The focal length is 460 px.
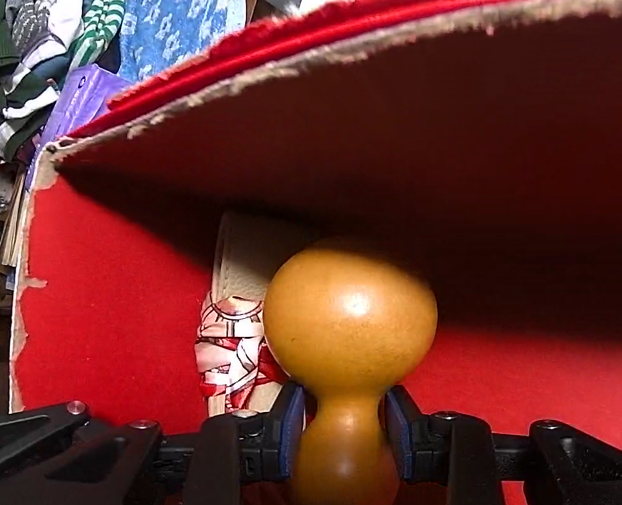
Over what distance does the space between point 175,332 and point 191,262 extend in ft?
0.110

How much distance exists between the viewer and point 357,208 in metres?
0.169

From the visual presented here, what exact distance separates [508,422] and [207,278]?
14.9cm

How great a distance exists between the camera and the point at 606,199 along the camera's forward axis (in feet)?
0.339

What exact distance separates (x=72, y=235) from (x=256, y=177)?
80 mm

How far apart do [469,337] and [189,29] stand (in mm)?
390

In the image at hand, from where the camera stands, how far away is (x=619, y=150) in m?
0.077

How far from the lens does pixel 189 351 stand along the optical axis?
21.4cm

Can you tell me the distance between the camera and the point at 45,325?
0.158 m

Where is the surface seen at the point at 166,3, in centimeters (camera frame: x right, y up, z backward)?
(-17.1, 28.9, -46.8)

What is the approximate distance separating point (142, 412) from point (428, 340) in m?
0.136

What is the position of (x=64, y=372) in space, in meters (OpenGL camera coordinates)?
(-0.100, -0.046, -0.164)

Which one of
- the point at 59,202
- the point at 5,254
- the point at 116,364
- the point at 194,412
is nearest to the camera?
the point at 59,202

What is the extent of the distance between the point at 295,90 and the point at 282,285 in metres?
0.065

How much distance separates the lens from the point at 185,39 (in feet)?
1.344

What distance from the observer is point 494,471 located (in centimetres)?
6.9

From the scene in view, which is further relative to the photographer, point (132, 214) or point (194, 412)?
point (194, 412)

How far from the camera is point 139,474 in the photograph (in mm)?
71

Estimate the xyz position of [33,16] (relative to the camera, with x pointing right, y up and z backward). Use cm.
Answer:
(-32.2, 27.3, -41.6)

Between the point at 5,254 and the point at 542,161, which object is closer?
the point at 542,161

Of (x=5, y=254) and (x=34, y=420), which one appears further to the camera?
(x=5, y=254)

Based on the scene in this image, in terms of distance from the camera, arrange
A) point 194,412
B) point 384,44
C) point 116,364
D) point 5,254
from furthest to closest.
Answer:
1. point 5,254
2. point 194,412
3. point 116,364
4. point 384,44

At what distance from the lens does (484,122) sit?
83 mm
